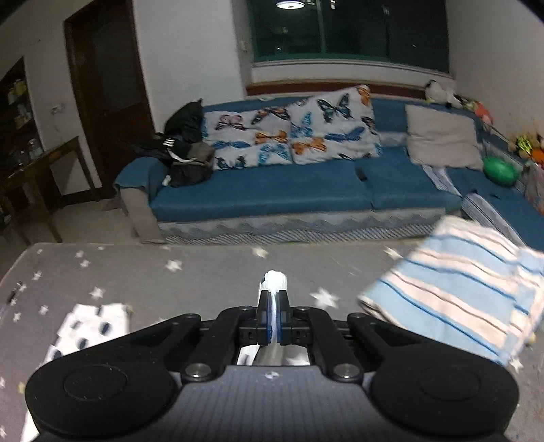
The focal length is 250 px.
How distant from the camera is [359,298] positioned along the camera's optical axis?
0.927 feet

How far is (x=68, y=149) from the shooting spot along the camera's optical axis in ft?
5.70

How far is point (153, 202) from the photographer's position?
1.24 m

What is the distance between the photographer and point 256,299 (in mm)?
315

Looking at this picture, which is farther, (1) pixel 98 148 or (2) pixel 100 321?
(1) pixel 98 148

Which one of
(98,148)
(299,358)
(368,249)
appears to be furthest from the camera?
(98,148)

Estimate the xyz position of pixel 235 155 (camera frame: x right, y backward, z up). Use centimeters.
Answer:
(-21.2, -148.1, 48.7)

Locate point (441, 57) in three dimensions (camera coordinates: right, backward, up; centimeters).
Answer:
(170.3, -161.7, 177.2)

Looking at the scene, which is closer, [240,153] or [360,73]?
[240,153]

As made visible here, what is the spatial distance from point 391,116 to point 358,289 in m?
1.58

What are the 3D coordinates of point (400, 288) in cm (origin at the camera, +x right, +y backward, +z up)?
(15.5, -27.1, -6.3)

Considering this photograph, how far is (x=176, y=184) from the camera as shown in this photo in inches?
52.61

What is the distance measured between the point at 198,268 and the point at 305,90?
1943 millimetres

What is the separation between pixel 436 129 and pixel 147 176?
1795mm

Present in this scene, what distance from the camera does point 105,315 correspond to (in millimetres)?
292

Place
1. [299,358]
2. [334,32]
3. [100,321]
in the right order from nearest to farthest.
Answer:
[299,358] → [100,321] → [334,32]

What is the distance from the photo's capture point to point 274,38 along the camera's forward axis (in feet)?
5.93

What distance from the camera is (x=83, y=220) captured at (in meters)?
1.98

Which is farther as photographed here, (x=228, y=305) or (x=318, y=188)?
(x=318, y=188)

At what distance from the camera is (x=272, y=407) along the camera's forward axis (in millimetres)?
44

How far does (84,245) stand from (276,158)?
1193mm

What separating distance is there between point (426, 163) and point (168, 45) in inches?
78.06

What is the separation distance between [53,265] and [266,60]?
90.16 inches
